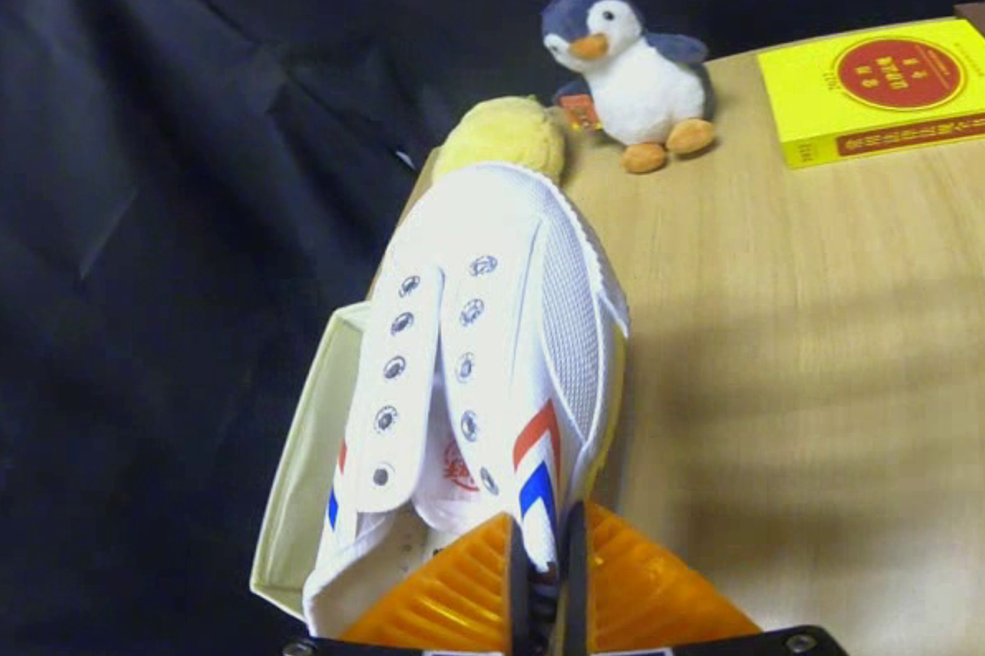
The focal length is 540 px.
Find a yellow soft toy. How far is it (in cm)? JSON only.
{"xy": [499, 134], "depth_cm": 56.6}
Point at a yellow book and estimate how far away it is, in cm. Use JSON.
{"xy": [896, 90], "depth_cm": 40.0}
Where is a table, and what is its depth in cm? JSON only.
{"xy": [959, 366], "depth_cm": 29.1}
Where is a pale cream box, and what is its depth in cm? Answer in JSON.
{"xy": [306, 465], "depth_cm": 36.7}
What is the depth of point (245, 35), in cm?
85.8
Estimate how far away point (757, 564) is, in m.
0.291
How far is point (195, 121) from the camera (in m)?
0.884
